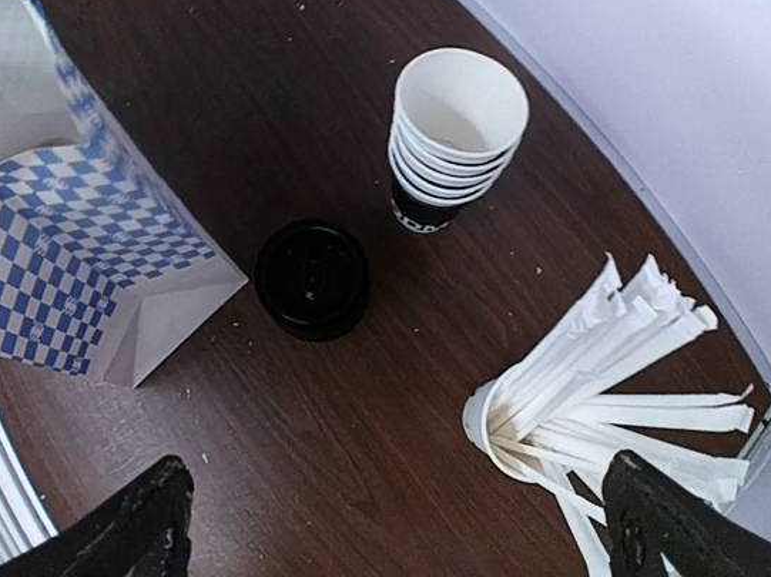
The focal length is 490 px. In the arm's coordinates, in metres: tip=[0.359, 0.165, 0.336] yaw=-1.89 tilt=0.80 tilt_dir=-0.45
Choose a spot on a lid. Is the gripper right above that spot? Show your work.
Lid: pixel (314, 269)
Where the gripper would land: (351, 433)
Offset right in the picture: about -0.034 m
Offset up in the picture: about 0.130 m
Picture right, in the arm's axes = (cos(yaw), sin(yaw)) = (cos(-1.89), sin(-1.89)) = (-0.314, -0.949)
Picture up, in the arm's axes = (-sin(yaw), cos(yaw)) = (0.949, -0.314)
Move = offset right * picture right + offset up * picture up = -0.034 * (-0.314, -0.949) + 0.130 * (0.949, -0.314) = (0.134, -0.009) m
Target = tip + move = (0.359, 0.165) + (0.134, -0.009) = (0.493, 0.156) m
Length of the move = sqrt(0.134^2 + (-0.009)^2) = 0.134 m
Lined up (within 0.02 m)? 0.134 >= 0.02, so no
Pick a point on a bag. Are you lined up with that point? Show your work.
Bag: pixel (73, 264)
Where the gripper would land: (351, 433)
Offset right in the picture: about -0.177 m
Offset up in the picture: about 0.091 m
Picture right, in the arm's axes = (cos(yaw), sin(yaw)) = (cos(-1.89), sin(-1.89)) = (-0.314, -0.949)
Picture up, in the arm's axes = (-sin(yaw), cos(yaw)) = (0.949, -0.314)
Move = offset right * picture right + offset up * picture up = -0.177 * (-0.314, -0.949) + 0.091 * (0.949, -0.314) = (0.142, 0.139) m
Target = tip + move = (0.359, 0.165) + (0.142, 0.139) = (0.501, 0.304) m
Length of the move = sqrt(0.142^2 + 0.139^2) = 0.199 m
Lined up (within 0.02 m)? 0.199 >= 0.02, so no
